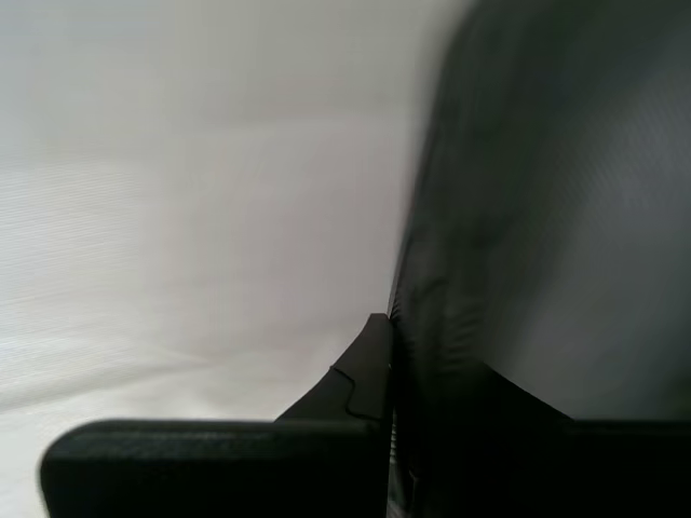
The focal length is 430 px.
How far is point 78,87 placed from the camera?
0.14m

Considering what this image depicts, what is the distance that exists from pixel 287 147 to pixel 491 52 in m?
0.09

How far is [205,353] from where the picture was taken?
0.17 m

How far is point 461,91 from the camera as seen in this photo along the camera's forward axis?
0.557ft

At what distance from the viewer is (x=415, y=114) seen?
0.556ft

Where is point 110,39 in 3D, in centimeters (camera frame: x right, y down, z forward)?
(-8.3, -7.6, 14.2)

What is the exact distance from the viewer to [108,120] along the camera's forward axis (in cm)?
14.6

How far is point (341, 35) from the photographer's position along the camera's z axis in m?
0.16

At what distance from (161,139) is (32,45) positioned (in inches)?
1.85

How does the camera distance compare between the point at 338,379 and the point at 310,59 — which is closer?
the point at 338,379

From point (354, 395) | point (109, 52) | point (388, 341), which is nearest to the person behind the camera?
point (354, 395)

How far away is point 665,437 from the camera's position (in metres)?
0.03

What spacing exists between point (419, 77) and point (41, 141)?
13.8 centimetres

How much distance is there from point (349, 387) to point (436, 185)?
127mm

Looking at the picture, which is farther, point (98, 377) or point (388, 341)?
point (98, 377)

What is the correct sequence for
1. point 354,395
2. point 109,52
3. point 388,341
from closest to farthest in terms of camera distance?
1. point 354,395
2. point 388,341
3. point 109,52

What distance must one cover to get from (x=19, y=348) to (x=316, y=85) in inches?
5.77

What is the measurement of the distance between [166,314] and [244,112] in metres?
0.08

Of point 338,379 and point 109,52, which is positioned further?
point 109,52

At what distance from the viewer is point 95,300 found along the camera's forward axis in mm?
156

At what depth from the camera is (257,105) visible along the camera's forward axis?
0.515ft

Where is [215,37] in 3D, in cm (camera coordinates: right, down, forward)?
(-5.0, -8.1, 15.0)

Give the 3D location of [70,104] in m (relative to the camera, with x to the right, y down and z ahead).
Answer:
(-0.097, -0.054, 0.143)
